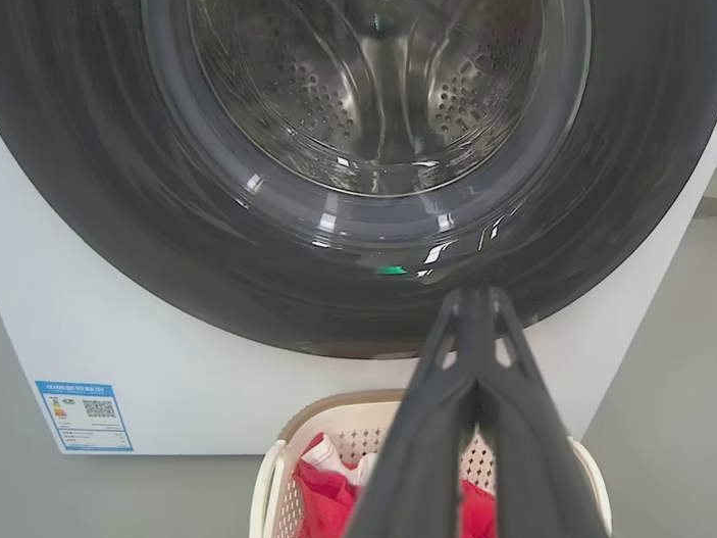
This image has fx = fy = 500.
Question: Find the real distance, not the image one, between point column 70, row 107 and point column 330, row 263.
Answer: 211 millimetres

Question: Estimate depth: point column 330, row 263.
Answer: 452 millimetres

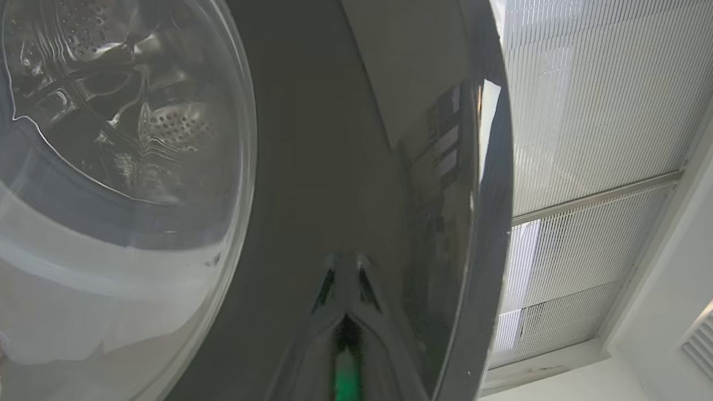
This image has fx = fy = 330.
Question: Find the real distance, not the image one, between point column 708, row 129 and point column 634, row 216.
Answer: 636 millimetres

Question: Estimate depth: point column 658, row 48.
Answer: 1608 millimetres

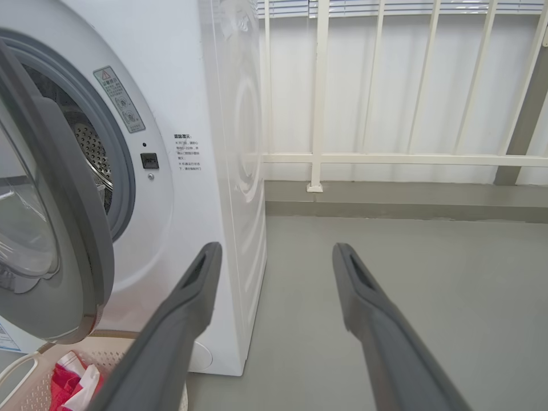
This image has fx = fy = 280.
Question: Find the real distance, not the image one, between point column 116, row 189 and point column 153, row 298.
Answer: 206 millimetres

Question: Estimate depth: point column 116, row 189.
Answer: 430 millimetres

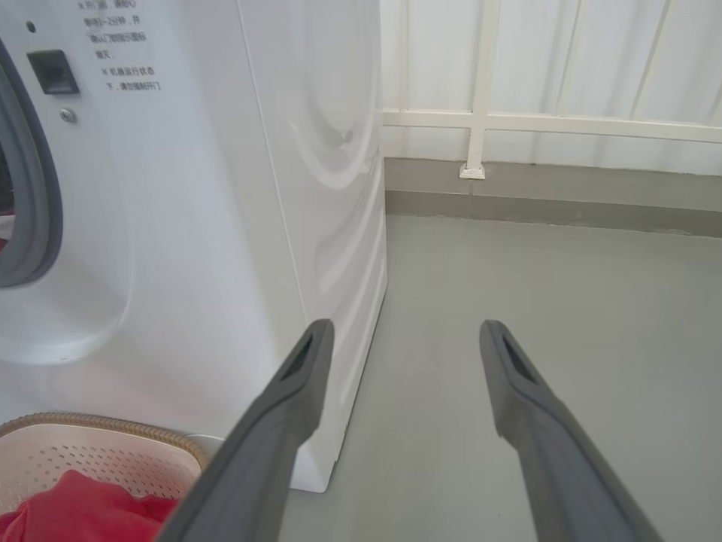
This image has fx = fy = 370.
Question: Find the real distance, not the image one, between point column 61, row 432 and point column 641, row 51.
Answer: 1501 millimetres

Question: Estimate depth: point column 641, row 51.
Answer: 992 millimetres

